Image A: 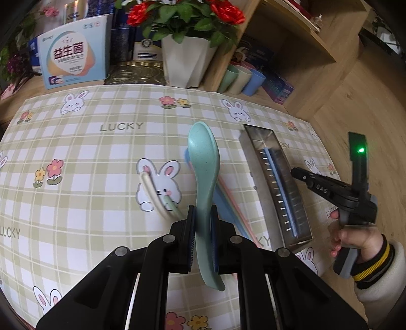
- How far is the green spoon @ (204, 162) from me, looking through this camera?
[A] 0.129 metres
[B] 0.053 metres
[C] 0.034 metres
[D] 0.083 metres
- A
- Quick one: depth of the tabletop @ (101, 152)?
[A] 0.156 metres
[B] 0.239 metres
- B
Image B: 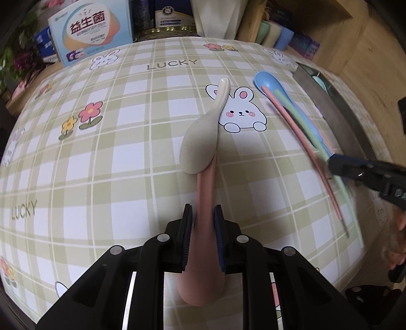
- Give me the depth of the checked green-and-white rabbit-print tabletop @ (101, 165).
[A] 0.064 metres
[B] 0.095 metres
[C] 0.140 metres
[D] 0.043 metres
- C
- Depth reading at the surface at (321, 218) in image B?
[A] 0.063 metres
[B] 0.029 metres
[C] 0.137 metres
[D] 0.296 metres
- C
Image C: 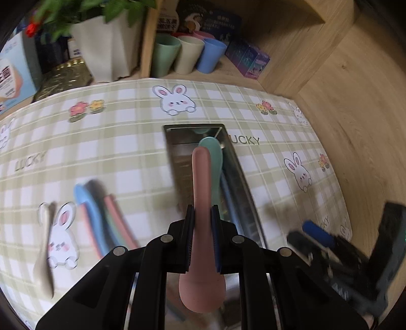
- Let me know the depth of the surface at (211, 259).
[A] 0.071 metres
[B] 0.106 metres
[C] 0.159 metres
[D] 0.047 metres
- B
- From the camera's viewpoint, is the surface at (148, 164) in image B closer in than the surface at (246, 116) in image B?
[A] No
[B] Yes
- B
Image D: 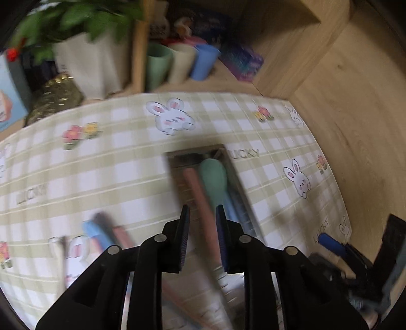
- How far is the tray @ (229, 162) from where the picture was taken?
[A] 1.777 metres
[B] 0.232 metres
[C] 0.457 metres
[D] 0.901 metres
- B
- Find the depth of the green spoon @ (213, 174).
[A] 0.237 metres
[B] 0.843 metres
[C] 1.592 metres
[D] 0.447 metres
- A
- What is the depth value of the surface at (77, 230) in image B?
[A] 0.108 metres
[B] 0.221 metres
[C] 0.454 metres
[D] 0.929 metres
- A
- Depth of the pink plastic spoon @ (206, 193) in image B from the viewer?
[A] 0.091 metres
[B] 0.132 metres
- B
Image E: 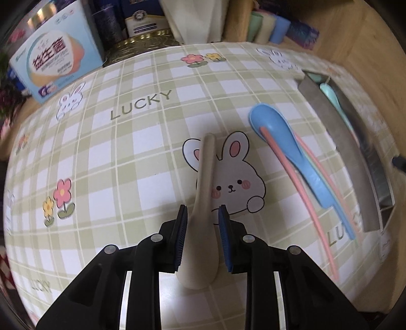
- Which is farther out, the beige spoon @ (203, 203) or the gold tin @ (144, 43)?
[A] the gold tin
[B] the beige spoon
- A
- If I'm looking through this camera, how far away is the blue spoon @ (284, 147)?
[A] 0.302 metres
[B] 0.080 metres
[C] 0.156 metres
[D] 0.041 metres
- C
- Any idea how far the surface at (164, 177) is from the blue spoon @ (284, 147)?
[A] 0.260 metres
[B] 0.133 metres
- B
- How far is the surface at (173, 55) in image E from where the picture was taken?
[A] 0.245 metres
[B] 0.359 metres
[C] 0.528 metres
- A
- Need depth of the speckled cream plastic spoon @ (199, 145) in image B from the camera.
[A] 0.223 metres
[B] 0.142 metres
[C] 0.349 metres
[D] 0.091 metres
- B
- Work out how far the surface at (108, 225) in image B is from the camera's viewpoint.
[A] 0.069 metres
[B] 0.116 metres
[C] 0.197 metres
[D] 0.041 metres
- B
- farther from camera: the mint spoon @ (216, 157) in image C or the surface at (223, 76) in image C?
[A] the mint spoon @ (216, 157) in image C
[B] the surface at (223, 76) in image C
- B
